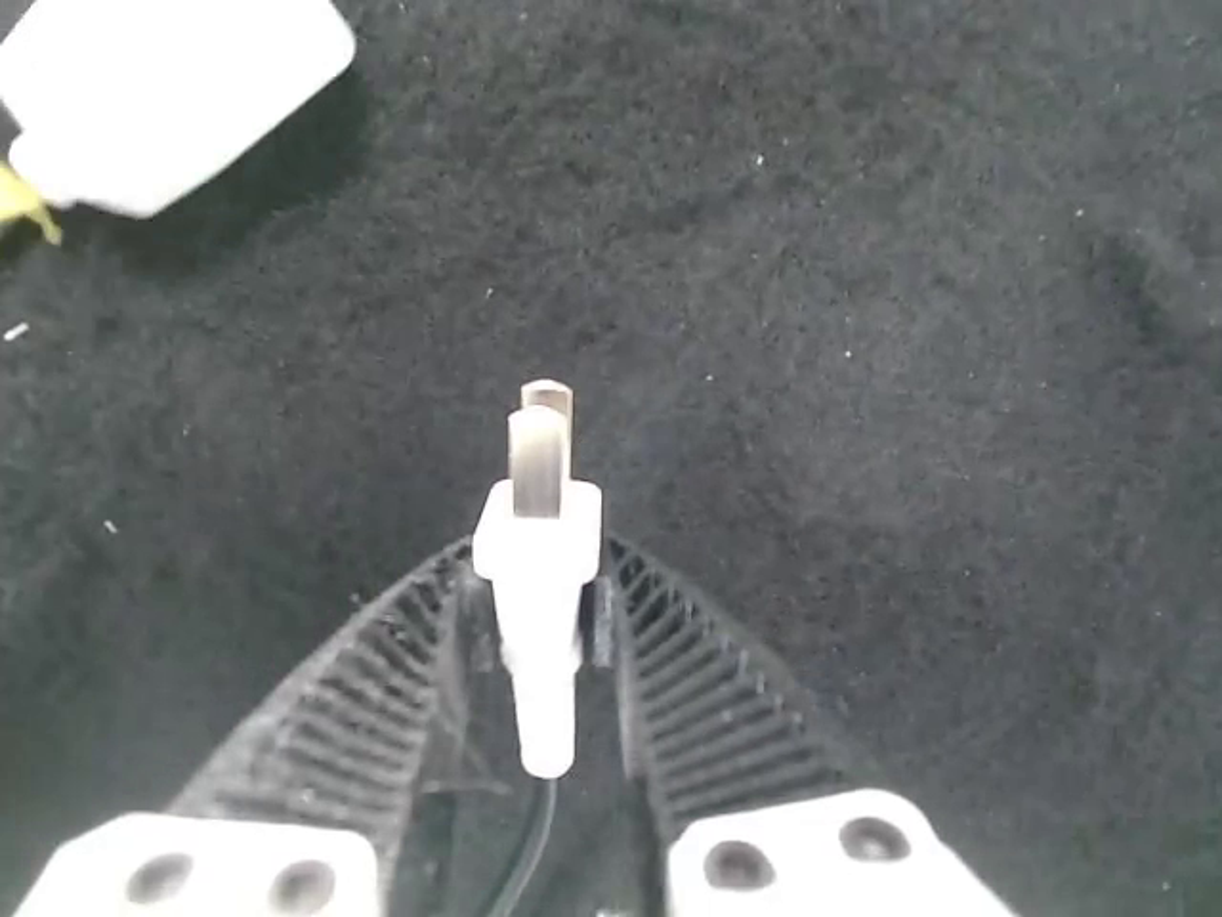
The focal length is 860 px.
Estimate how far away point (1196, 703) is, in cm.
16.0
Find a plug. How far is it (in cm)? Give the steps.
Location: (543, 640)
Edges: (485, 579), (592, 579)
Apparent size = 592 - 485 = 107 px
Actual size ~ 1.4 cm
Depth = focal length * actual size / apparent size = 860 * 1.4 / 107 = 11.3 cm
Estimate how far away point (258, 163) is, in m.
0.15
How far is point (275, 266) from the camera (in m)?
0.15
